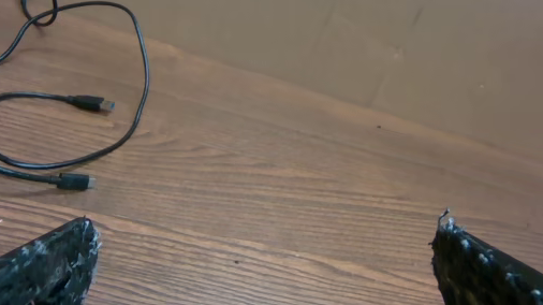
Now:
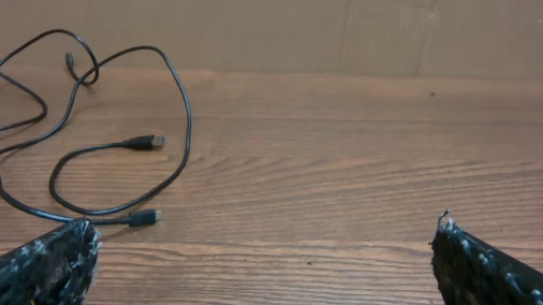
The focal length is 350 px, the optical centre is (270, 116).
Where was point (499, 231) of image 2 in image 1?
[410, 264]
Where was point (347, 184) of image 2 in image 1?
[286, 192]
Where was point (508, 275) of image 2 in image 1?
on the gripper
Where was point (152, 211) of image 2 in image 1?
[86, 176]
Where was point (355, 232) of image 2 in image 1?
[285, 240]
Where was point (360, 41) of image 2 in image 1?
[327, 60]
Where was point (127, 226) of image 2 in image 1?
[54, 186]
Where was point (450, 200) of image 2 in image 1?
[375, 228]
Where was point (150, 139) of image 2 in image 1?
[99, 101]
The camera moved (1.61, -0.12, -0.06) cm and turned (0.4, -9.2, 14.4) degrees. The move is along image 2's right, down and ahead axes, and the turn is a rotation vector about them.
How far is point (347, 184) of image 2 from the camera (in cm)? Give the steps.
In image 1: (286, 192)
Lens distortion: small
Without the rotation = (286, 192) rotated by (-0.4, 9.2, -14.4) degrees = (362, 183)
Parallax in x = 362 - 347 = 15 px
Pixels from centre = 362 - 270 = 92 px
Depth = (focal length · move right - pixels from centre · move ahead) / parallax = (350 · 1.61 - 92 · (-0.06)) / 15 = (563.5 - (-5.52)) / 15 = 569.02 / 15 = 37.9 cm
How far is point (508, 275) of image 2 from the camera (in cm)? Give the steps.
In image 1: it moves with the camera, so can't triangulate
Depth ≈ 6.8 cm
